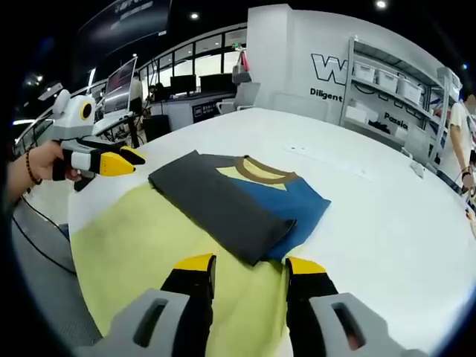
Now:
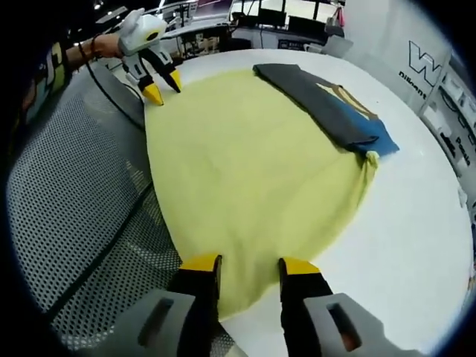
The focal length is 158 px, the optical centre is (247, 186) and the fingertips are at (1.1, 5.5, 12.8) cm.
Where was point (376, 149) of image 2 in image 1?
[296, 238]
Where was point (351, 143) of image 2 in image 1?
[261, 256]
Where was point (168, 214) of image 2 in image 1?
out of view
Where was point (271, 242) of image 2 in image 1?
out of view
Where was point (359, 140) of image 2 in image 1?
[272, 242]
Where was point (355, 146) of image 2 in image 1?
[267, 256]
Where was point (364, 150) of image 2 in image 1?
[279, 257]
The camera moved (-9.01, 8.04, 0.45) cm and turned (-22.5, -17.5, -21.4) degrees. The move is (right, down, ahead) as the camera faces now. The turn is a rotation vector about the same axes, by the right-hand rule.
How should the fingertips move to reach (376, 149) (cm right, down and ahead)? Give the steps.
In image 1: (296, 238)
Lens distortion: too large to triangulate
Estimated depth ≈ 16.4 cm
Right of the camera ≈ 18.5 cm
Down from the camera ≈ -5.2 cm
From the fingertips = (right, down, depth) − fingertips = (18.5, -5.2, 16.4) − (1.1, 5.5, 12.8) = (17.4, -10.7, 3.6) cm
Between the fingers? no
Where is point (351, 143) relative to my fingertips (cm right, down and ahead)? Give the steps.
In image 1: (261, 256)
Lens distortion: too large to triangulate
Estimated depth ≈ 17.4 cm
Right of the camera ≈ 14.1 cm
Down from the camera ≈ -5.8 cm
From the fingertips = (right, down, depth) − fingertips = (14.1, -5.8, 17.4) − (1.1, 5.5, 12.8) = (13.0, -11.3, 4.6) cm
Between the fingers? no
